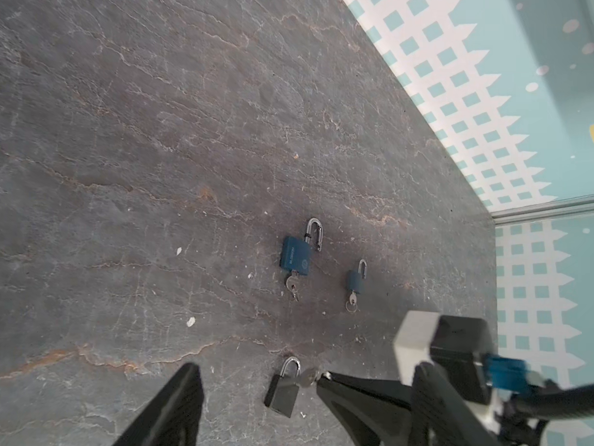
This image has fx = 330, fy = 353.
**The black metal padlock near x=280, y=394 sideways from the fingers: how far?**
Left by 2.2 cm.

**Along the approach direction, how far must the gripper still advance to reach the black metal padlock near x=280, y=394?**
About 14.7 cm.

